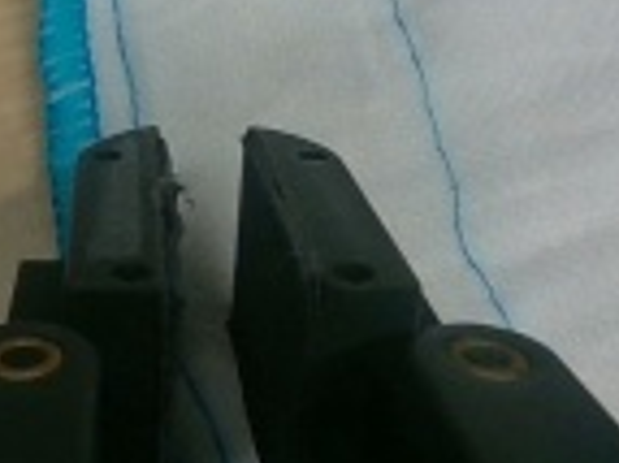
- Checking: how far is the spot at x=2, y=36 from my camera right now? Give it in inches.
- About 5 inches
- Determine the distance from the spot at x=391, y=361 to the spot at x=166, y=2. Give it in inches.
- About 3 inches
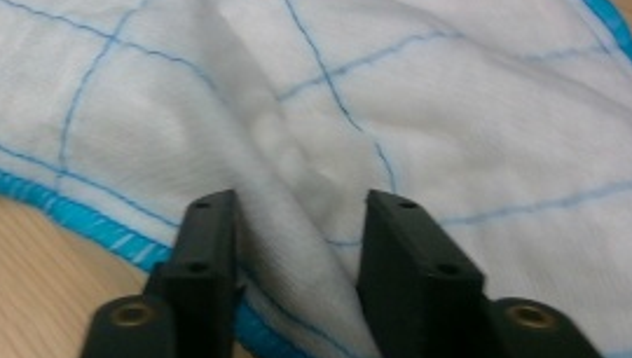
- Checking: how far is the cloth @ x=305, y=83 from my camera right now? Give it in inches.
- About 5 inches
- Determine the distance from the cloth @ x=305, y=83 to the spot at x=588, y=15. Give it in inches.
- About 3 inches
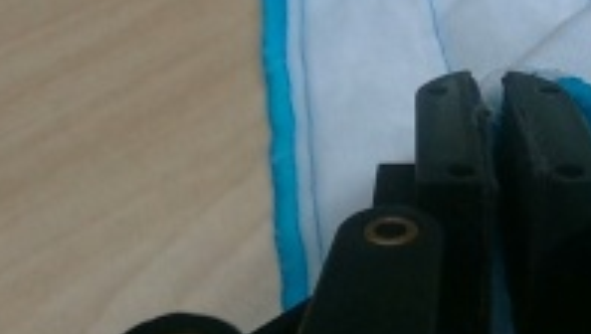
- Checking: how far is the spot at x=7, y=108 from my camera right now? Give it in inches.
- About 8 inches
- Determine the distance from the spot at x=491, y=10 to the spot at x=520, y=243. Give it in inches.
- About 4 inches
